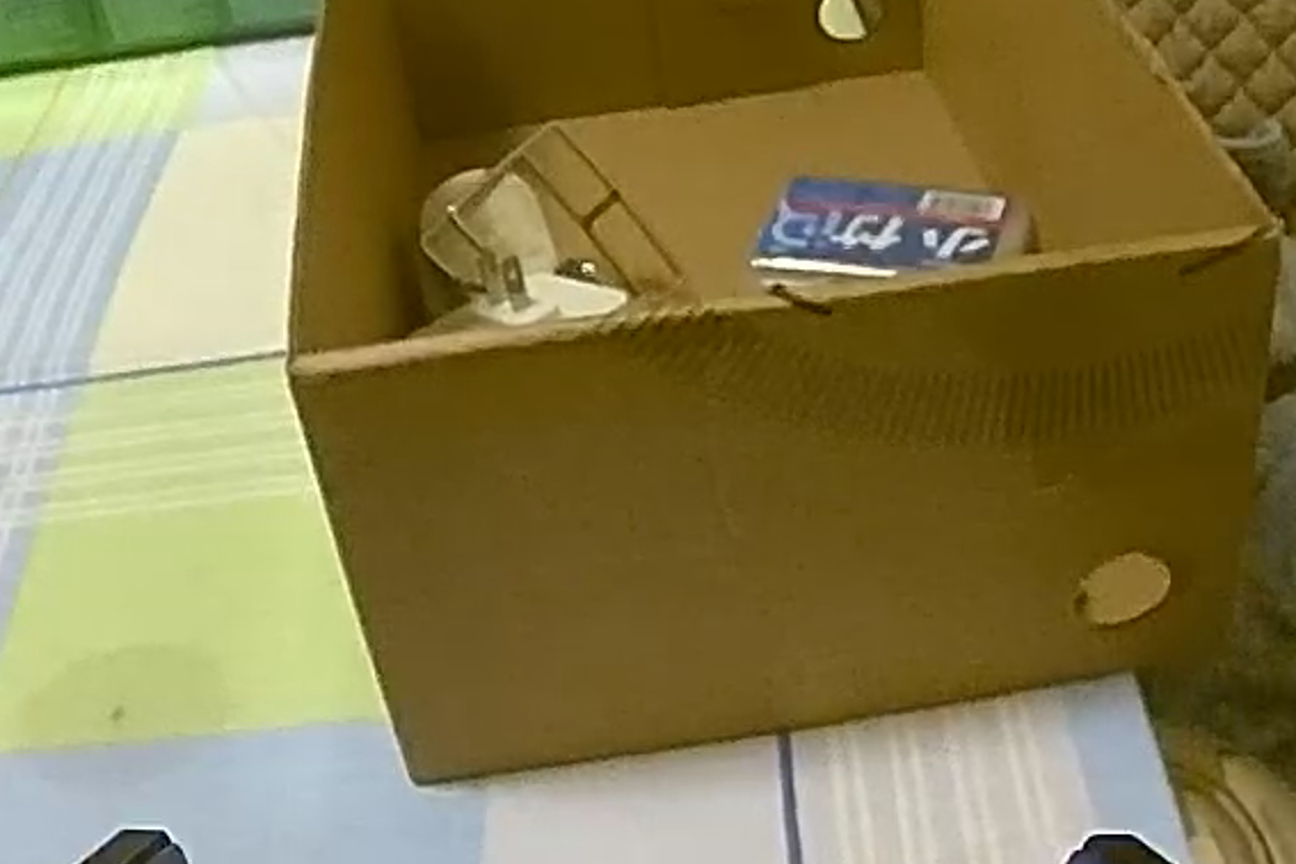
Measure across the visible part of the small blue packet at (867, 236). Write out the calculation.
True size ≈ 8.6 cm
Endpoints: (755, 236), (1027, 236)
Size in the image = 1027 - 755 = 272 px
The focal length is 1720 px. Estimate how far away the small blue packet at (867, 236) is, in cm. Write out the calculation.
Depth = focal length × true size / size in the image = 1720 × 8.6 / 272 = 54.4 cm
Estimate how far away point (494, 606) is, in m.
0.383
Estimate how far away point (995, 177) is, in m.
0.584
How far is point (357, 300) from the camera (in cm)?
44.5
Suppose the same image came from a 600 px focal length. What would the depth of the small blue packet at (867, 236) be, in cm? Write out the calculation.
Depth = focal length × true size / size in the image = 600 × 8.6 / 272 = 19.0 cm
